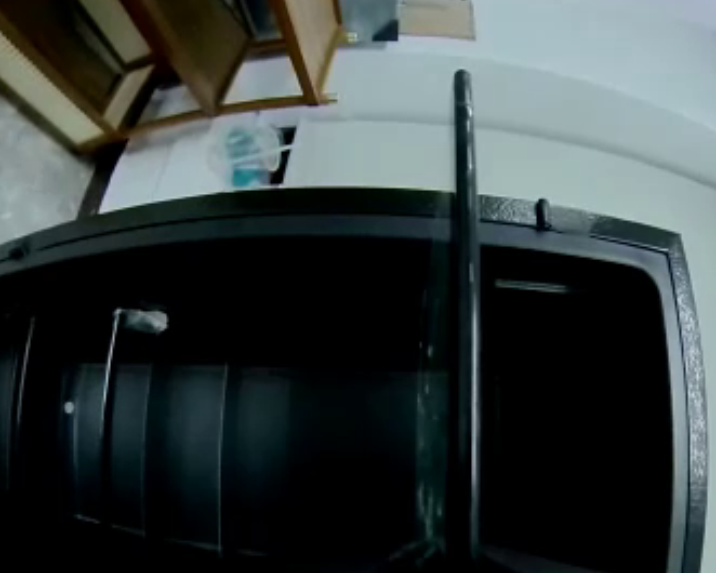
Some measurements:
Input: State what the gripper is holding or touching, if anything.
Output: No gripper can be clearly made out, so it isn't possible to tell whether it is holding anything.
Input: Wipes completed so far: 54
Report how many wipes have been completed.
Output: 54 wipes
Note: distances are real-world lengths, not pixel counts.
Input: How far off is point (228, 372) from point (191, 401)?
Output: 73 millimeters
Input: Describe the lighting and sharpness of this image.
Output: The image is soft and slightly blurry, with a very dark lower area and a brighter background at the top.
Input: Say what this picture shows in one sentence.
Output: A large black object with a dark, glossy interior and a long dark rod in front of it fills most of the view, with a pale surface and brown wooden furniture behind it.
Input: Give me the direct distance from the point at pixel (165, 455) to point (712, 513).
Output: 1314 millimeters
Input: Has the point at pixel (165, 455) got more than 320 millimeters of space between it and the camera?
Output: yes
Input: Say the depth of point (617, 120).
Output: 779 millimeters
